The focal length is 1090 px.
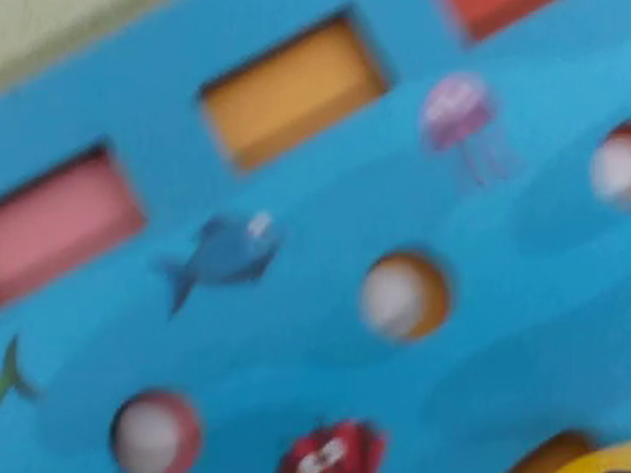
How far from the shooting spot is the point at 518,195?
155mm

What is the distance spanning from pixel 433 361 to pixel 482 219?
0.021m

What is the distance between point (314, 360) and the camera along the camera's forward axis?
0.492 feet

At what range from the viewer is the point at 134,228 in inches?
6.11

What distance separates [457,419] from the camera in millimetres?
149

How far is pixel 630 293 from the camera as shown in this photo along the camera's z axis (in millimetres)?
153

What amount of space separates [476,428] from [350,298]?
0.024 m

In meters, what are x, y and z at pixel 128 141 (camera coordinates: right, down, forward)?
(-0.026, -0.013, 0.155)

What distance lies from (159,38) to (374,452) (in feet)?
0.216

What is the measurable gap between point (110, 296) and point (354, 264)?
34mm

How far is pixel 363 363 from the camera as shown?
0.150 meters

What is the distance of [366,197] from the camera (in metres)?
0.155

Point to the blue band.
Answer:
(36,408)

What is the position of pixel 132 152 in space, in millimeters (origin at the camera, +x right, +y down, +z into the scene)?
(-26, -12, 155)

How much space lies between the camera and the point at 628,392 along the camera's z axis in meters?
0.151
